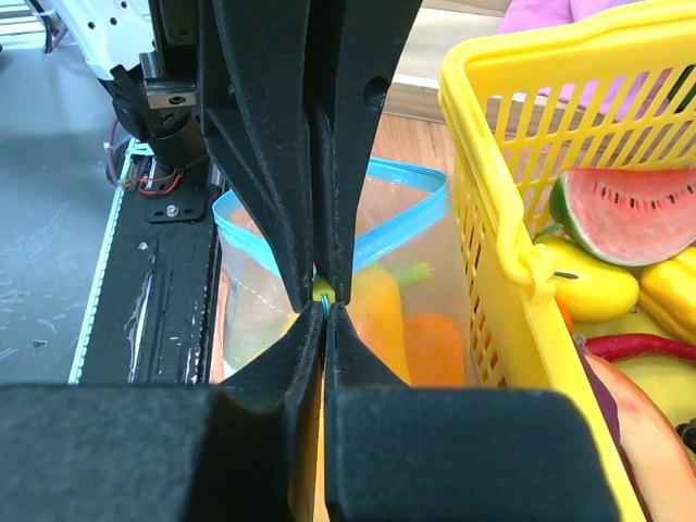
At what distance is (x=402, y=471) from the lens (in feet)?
0.097

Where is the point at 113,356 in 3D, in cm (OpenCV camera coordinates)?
(-23.1, 9.8, 41.9)

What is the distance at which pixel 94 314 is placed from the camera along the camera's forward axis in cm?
44.1

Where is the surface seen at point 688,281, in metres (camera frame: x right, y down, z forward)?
(0.284, 0.019, 0.345)

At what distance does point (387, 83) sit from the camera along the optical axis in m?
0.116

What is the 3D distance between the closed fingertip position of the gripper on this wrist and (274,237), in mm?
33

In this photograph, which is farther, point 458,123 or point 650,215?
point 650,215

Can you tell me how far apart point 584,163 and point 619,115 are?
0.136 feet

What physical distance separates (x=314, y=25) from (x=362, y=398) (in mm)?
99

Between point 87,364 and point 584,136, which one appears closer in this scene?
point 584,136

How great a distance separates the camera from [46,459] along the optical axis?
30mm

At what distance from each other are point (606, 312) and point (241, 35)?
0.372 metres

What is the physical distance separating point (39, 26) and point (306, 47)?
2.665ft

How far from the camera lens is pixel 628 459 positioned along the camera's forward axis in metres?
0.254

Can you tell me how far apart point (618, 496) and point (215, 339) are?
359 mm

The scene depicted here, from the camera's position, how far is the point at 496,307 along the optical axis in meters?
0.266

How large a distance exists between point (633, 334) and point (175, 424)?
42.9 cm

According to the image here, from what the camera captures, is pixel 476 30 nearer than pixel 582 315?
No

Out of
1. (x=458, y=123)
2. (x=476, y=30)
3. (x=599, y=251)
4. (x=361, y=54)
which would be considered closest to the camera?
(x=361, y=54)

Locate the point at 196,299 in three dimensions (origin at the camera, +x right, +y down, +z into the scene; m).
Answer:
(-0.156, 0.044, 0.445)

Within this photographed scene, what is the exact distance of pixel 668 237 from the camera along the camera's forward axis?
1.142 feet

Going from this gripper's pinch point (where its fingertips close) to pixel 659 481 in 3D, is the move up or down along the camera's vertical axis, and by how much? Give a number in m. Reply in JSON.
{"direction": "down", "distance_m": 0.111}

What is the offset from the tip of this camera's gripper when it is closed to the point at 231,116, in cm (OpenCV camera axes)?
(-3.2, -6.8, -0.5)

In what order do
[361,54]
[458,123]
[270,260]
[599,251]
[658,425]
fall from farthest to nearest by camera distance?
[599,251] > [658,425] > [458,123] > [270,260] > [361,54]

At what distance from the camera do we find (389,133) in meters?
0.534

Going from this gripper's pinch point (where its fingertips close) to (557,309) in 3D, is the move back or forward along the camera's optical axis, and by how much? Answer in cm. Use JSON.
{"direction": "forward", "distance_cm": 2.2}

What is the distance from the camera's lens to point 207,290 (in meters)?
0.449
